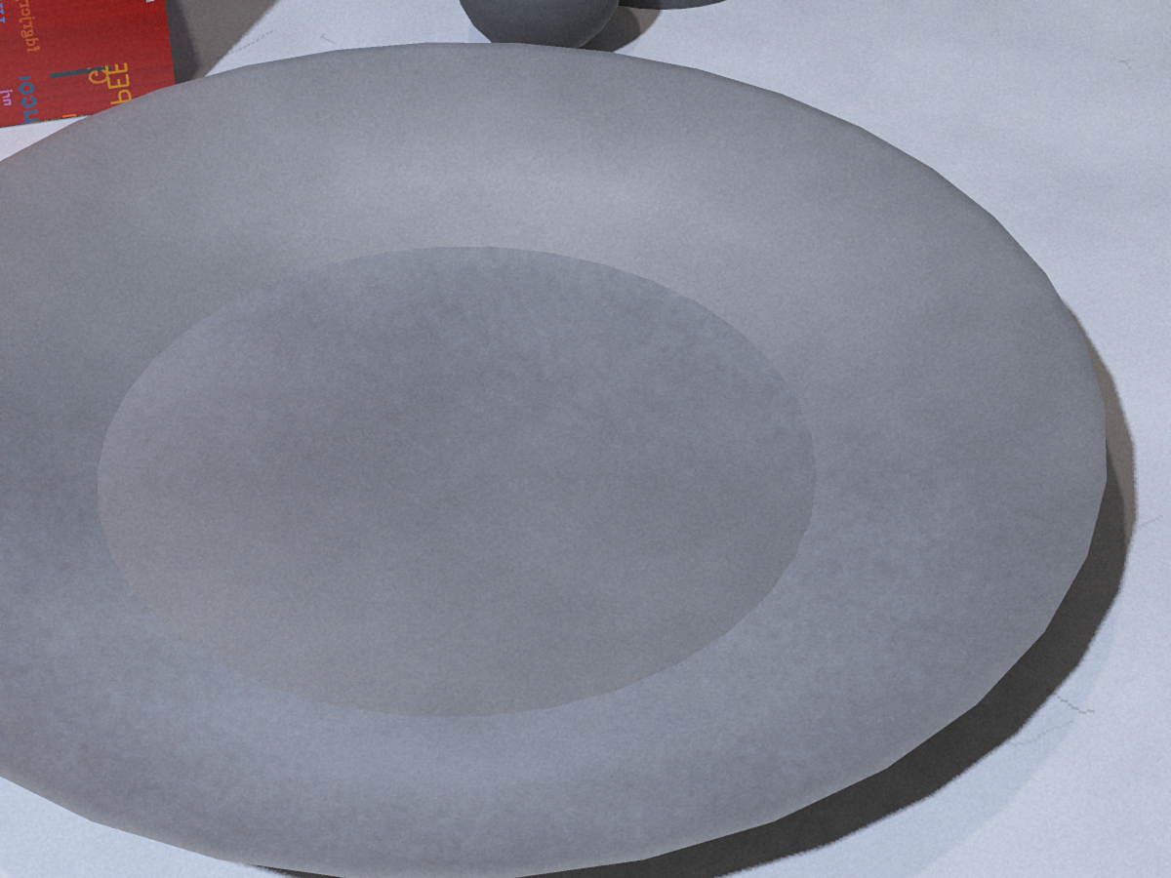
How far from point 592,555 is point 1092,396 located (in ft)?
0.30

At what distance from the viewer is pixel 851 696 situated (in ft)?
1.12

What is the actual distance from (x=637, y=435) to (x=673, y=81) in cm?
9.7

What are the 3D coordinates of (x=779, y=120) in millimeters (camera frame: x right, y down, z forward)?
(40, -67, 459)

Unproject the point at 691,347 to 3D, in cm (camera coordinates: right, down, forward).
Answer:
(2.1, -1.8, 42.9)

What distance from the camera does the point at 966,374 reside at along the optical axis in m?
0.41

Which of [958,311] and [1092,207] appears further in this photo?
[1092,207]

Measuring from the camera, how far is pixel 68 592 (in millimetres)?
369

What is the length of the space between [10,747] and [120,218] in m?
0.15

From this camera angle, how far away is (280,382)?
1.374ft

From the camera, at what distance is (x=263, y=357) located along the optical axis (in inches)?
16.71

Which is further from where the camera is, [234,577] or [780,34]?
[780,34]

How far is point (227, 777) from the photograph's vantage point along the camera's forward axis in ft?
1.08

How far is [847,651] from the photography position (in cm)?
35.5

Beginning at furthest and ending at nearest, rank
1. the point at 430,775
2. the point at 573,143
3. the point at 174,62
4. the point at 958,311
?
the point at 174,62 → the point at 573,143 → the point at 958,311 → the point at 430,775

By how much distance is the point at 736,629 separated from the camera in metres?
0.37

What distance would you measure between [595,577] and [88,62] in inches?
7.47

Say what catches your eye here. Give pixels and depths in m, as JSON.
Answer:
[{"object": "plate", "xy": [509, 459], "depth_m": 0.403}]
